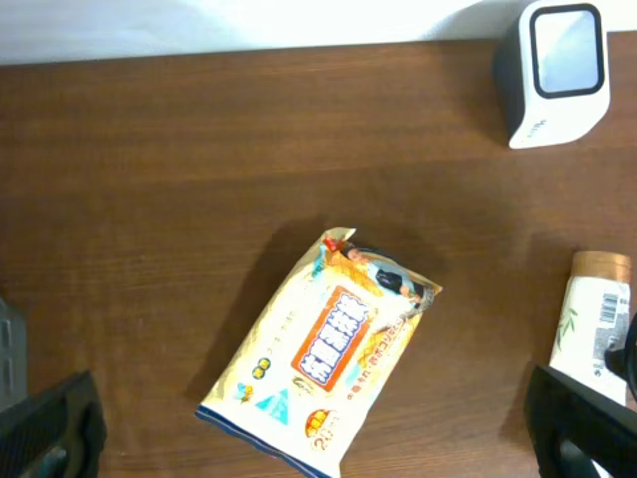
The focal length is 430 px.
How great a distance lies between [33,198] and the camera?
1.419 feet

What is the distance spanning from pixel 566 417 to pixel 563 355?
37.0 centimetres

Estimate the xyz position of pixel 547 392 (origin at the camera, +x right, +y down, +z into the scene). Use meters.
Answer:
(0.047, 0.031, 0.087)

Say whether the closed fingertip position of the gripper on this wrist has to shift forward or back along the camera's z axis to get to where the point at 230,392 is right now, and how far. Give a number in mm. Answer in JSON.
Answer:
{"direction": "forward", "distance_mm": 277}

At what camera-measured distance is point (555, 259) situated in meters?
0.438

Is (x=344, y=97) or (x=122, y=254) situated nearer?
(x=122, y=254)

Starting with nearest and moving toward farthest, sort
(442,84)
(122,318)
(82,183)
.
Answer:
(122,318), (82,183), (442,84)

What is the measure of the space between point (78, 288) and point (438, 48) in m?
0.461

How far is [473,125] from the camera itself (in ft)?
1.541

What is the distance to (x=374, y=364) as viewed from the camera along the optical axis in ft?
1.205

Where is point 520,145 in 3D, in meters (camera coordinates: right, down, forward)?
(0.217, -0.100, 0.461)

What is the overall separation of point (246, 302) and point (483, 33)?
39.8cm

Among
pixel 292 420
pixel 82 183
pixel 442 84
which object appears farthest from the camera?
pixel 442 84

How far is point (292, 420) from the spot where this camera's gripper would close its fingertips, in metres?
0.296

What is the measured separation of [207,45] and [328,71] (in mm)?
135

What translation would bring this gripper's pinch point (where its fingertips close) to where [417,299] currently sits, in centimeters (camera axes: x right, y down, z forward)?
(8.5, 1.7, 27.2)

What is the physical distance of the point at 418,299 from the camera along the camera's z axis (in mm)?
368

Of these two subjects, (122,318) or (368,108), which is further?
(368,108)

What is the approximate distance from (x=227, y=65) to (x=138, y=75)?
97 mm

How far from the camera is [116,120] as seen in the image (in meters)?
0.456

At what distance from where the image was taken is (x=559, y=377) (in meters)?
0.087

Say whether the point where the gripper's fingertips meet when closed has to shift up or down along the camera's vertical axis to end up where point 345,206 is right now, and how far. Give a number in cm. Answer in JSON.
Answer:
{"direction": "up", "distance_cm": 6.7}

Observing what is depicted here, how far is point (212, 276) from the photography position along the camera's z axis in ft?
1.381

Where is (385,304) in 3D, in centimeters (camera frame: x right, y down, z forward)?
(5.7, 5.6, 36.6)

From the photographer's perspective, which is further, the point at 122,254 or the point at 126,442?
the point at 122,254

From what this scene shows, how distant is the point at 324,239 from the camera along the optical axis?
39.8 cm

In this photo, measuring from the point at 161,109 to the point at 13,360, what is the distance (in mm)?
279
